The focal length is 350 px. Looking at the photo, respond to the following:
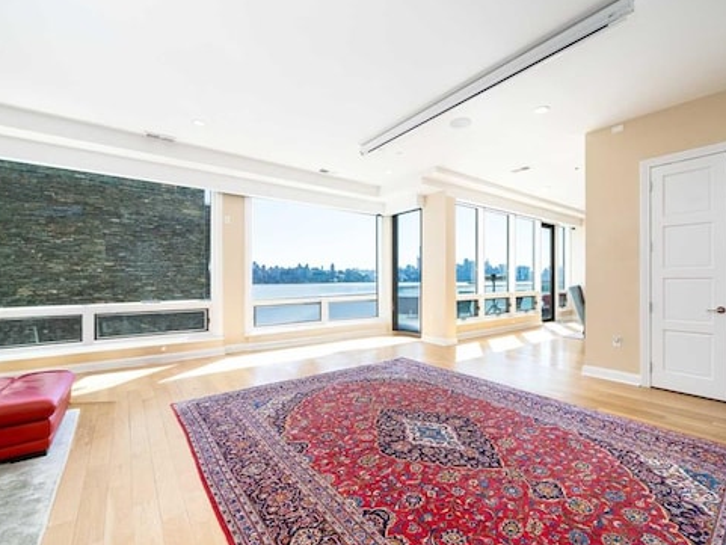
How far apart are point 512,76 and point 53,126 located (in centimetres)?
497

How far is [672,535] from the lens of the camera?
1508 mm

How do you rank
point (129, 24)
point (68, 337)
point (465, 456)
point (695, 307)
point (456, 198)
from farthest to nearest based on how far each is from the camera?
point (456, 198) → point (68, 337) → point (695, 307) → point (129, 24) → point (465, 456)

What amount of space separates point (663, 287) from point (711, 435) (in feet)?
5.46

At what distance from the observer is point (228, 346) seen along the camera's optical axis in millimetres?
5983

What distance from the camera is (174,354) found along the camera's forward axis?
5.48m

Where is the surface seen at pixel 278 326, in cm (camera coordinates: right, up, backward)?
(-150, -102, -660)

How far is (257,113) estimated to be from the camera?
4089 millimetres

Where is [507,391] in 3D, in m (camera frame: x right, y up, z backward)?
(1.56, -1.27, -3.55)

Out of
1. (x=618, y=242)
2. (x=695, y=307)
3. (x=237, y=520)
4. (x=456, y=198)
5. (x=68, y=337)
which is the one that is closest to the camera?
(x=237, y=520)

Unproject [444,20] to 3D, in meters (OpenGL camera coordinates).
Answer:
(0.61, 1.80, -2.49)

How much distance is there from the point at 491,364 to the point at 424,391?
1572mm

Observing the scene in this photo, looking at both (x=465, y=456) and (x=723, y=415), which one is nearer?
(x=465, y=456)

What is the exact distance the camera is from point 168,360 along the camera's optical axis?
5409mm

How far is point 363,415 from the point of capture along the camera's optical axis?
309cm

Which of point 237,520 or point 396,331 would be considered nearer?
point 237,520

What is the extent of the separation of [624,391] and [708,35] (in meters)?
3.27

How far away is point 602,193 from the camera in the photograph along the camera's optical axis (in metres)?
4.04

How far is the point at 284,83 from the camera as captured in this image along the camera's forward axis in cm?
343

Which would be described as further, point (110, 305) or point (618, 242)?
point (110, 305)

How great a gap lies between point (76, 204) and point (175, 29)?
3563 millimetres

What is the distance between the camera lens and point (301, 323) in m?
6.89

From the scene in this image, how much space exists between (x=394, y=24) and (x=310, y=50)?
74cm
